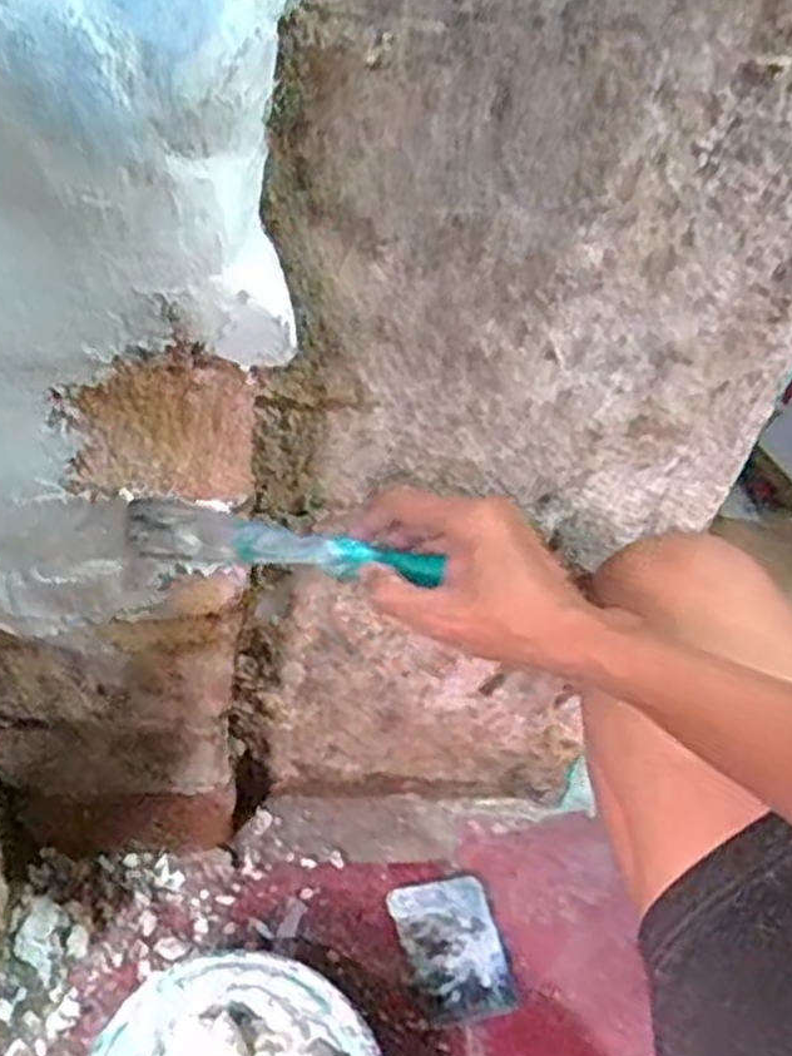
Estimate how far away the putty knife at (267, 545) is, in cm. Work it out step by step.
Edges: (127, 521), (439, 585)
Real span parallel to the image plane ≈ 16.7 cm
Span in pixels = √((439 - 127)² + (585 - 521)²) = 318 px
Focal length ≈ 960 px
Depth = focal length · real span / span in pixels = 960 · 16.7 / 318 = 50.4 cm
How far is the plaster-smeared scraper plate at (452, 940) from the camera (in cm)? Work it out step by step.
Edges: (429, 881), (479, 1021)
Real span parallel to the image plane ≈ 11.6 cm
Span in pixels = √((479 - 429)² + (1021 - 881)²) = 149 px
Depth = focal length · real span / span in pixels = 960 · 11.6 / 149 = 74.7 cm
